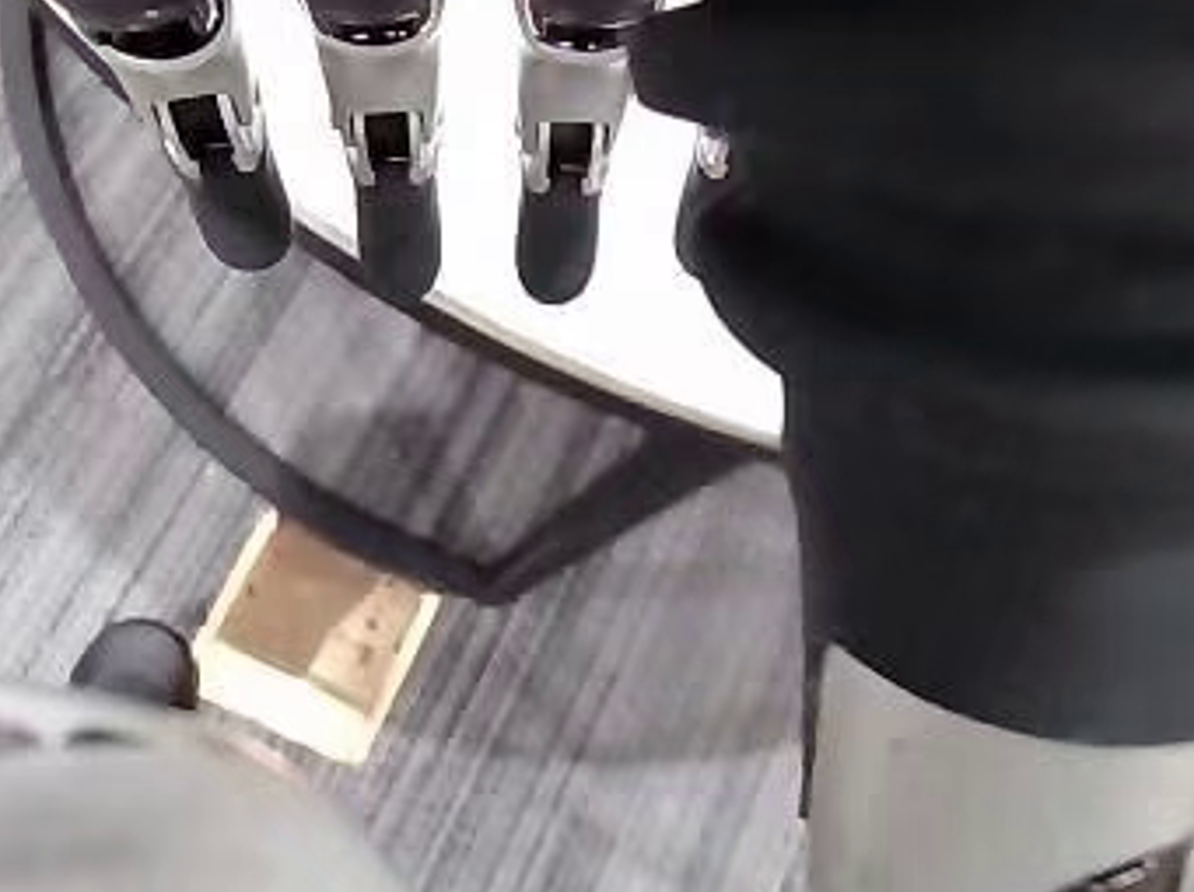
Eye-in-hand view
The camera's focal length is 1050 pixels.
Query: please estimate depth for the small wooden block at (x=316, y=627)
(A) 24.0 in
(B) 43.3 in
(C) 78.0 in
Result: A
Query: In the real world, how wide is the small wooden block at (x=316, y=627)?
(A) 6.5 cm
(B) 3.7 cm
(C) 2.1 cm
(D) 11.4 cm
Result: D
